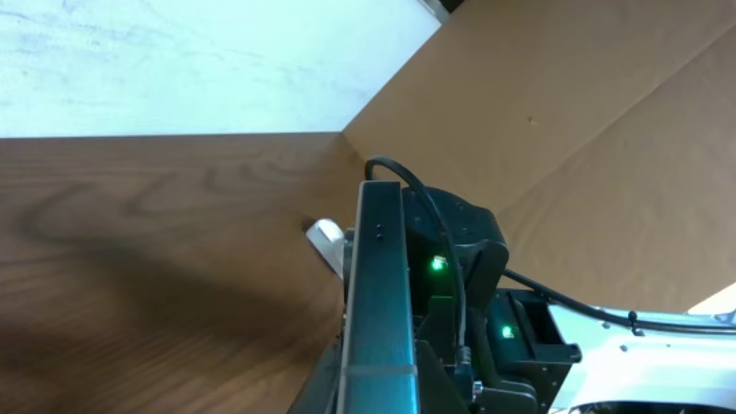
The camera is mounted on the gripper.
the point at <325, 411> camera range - 6.7 cm
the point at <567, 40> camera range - 87.8 cm
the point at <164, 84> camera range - 54.3 cm
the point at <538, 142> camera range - 94.1 cm
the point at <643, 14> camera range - 81.0 cm
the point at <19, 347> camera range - 34.0 cm
